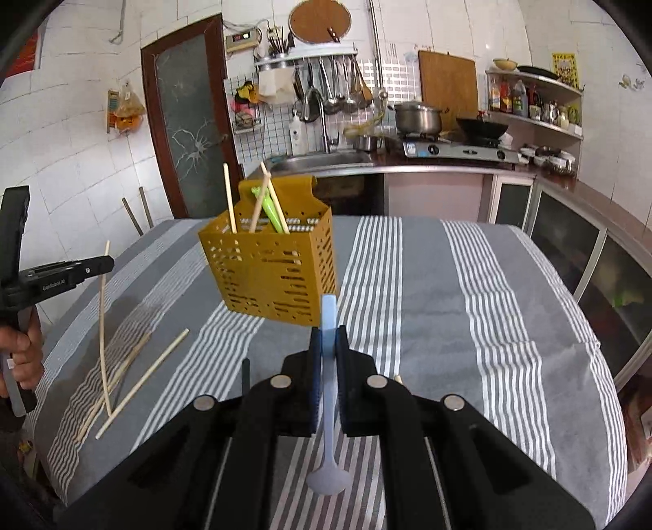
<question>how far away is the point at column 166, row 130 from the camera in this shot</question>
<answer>128.8 centimetres</answer>
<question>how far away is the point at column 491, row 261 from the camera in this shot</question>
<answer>36.7 centimetres</answer>
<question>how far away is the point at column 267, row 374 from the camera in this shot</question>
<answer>25.4 centimetres</answer>
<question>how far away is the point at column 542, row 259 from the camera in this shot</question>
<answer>34.5 centimetres</answer>
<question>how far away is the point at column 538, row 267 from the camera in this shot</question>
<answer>32.9 centimetres</answer>
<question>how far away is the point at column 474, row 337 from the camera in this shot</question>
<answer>25.4 centimetres</answer>
